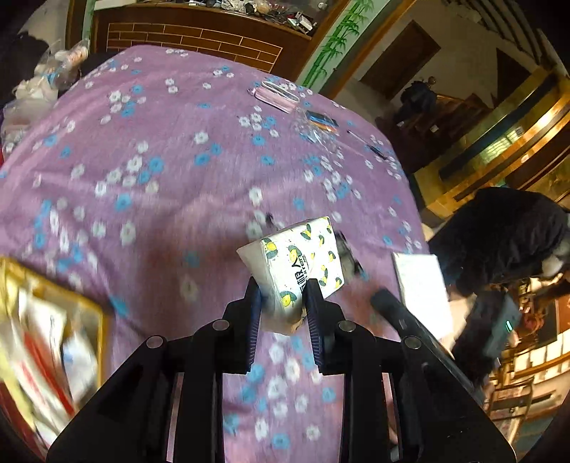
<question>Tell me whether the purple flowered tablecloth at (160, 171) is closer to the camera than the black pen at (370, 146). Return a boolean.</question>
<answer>True</answer>
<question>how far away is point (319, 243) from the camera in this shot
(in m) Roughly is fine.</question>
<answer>0.13 meters</answer>
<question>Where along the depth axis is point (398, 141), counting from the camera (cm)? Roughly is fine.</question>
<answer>248 centimeters</answer>
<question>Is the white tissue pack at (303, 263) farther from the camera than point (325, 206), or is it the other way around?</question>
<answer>Point (325, 206)</answer>
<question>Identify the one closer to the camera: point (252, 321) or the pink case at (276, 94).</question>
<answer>Point (252, 321)</answer>
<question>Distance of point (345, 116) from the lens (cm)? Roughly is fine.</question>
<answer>54 centimeters</answer>
